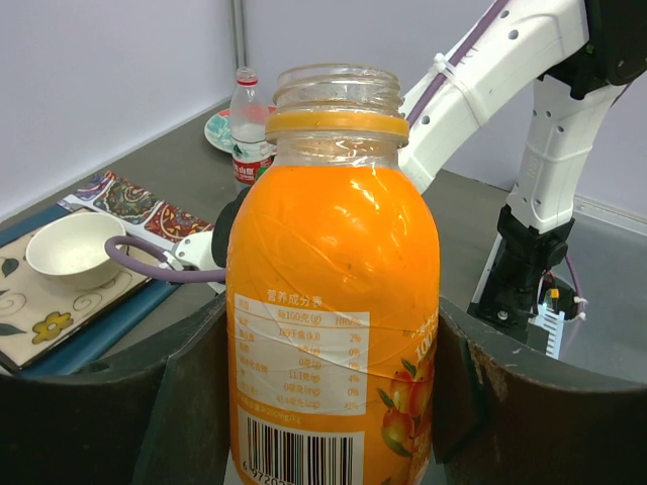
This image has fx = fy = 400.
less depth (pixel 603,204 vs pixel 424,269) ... Pixel 424,269.
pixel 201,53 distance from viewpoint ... 902 mm.
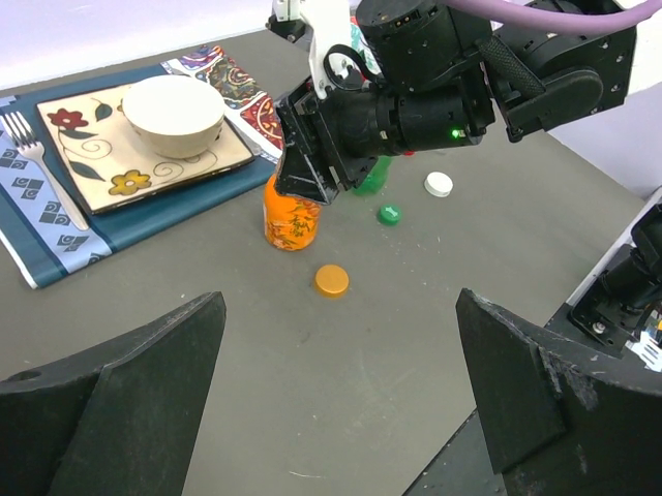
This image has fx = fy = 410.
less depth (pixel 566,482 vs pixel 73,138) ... Pixel 566,482.
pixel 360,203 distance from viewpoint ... 554 mm.
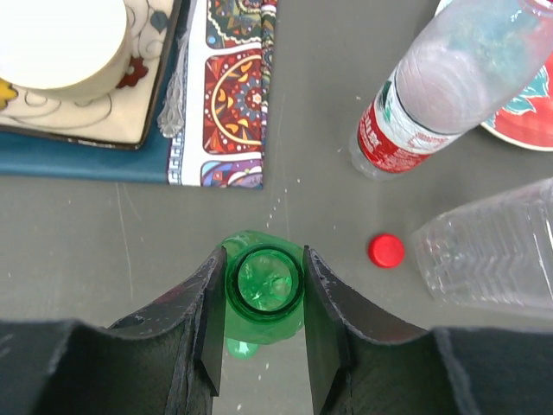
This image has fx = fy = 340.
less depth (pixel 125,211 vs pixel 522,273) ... Pixel 522,273.
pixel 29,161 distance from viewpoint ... 308 mm.
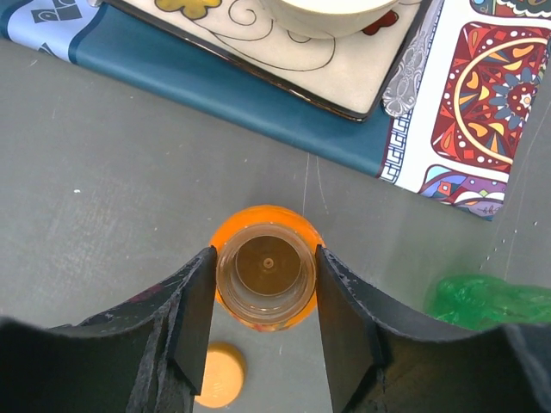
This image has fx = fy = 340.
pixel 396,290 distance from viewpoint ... 239 mm.
